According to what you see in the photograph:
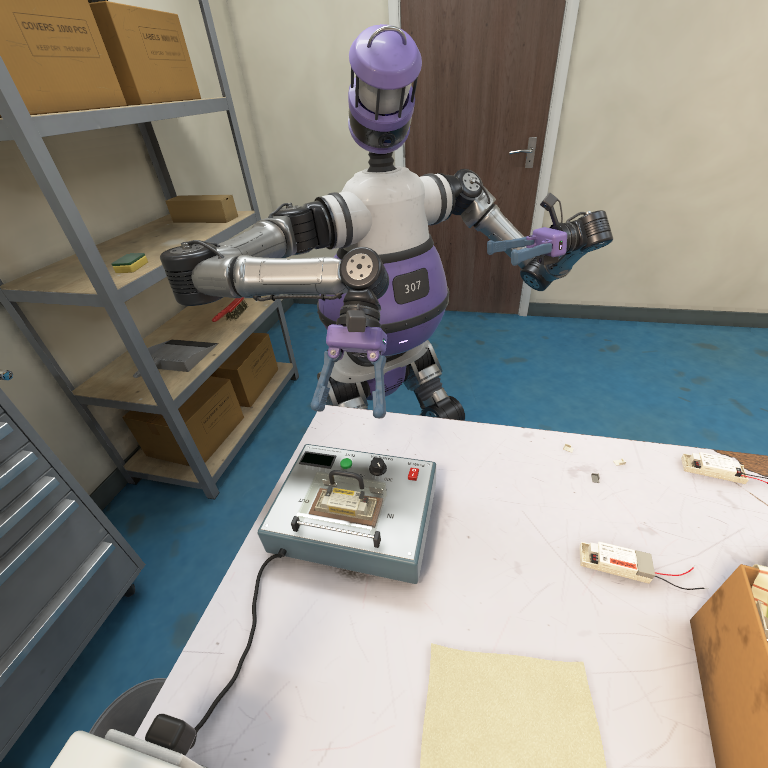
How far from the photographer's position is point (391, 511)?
644mm

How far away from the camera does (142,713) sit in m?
1.00

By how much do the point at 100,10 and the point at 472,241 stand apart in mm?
2019

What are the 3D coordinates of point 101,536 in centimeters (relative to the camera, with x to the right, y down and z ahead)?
(-83.8, 45.2, 118.3)

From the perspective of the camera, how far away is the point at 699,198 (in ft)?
7.14

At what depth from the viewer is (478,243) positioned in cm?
259.7

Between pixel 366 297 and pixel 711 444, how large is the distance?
6.341 feet

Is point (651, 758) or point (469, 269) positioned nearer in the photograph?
point (651, 758)

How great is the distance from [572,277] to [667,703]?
8.272 feet

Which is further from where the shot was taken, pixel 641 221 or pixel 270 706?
pixel 641 221

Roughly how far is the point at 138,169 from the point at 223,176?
0.61 metres

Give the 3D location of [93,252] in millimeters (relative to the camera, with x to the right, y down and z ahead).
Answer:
(-791, -358, 1086)

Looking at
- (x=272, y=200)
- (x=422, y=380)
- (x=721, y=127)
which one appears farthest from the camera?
(x=272, y=200)

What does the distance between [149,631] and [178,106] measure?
1.73 m

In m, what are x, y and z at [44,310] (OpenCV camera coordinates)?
(-1.207, -0.261, 1.418)

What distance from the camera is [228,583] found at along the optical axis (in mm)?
639

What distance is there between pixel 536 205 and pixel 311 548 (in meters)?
2.42

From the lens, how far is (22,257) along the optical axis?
1336 millimetres

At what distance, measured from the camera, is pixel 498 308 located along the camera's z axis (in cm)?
283.3

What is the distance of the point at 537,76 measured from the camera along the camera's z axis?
2031 millimetres

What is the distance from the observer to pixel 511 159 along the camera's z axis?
227.4 cm

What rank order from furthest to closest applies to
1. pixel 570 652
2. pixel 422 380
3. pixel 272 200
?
pixel 272 200, pixel 422 380, pixel 570 652

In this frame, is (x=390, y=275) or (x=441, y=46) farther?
(x=441, y=46)
